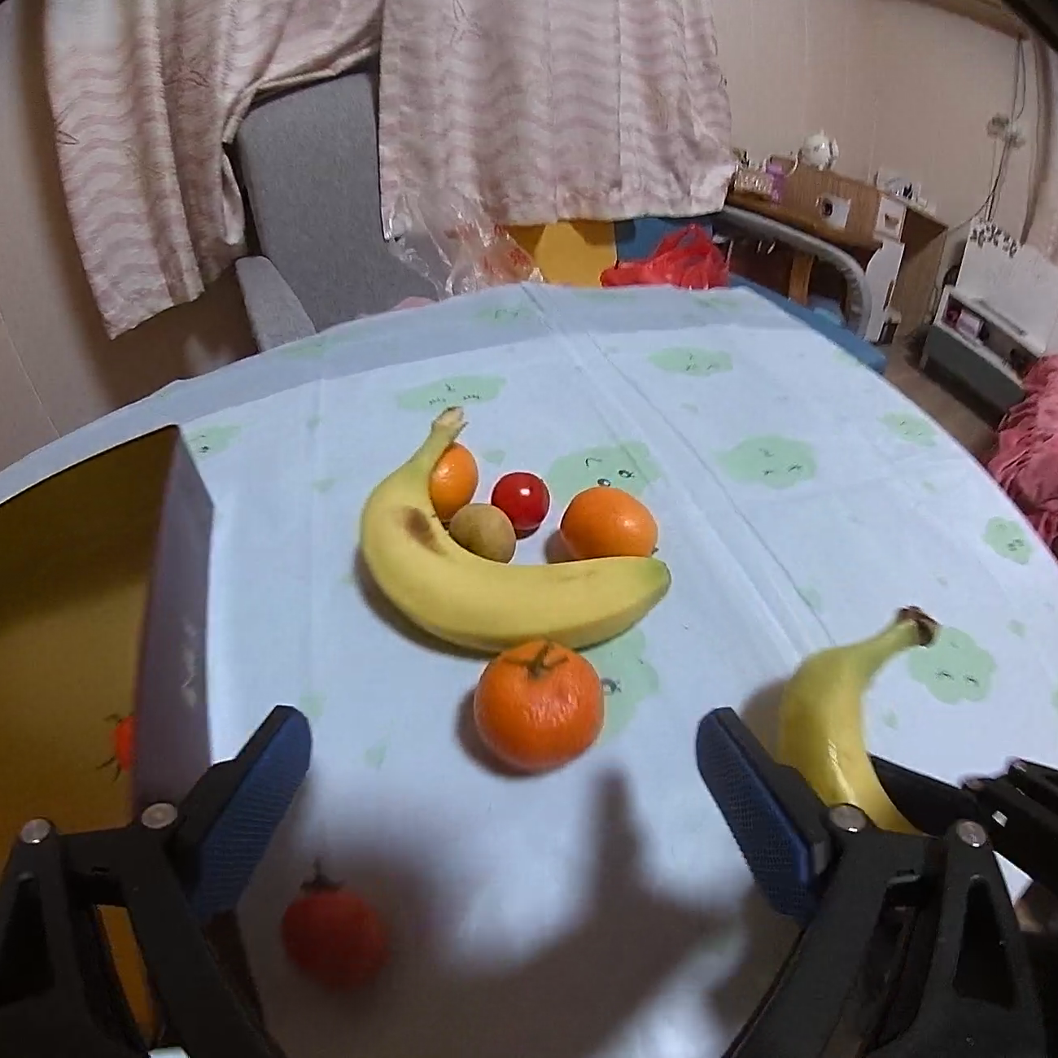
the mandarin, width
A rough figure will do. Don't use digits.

four centimetres

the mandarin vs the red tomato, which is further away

the red tomato

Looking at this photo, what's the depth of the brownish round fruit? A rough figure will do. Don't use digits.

twenty centimetres

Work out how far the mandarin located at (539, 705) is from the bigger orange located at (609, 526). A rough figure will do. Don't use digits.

eight centimetres

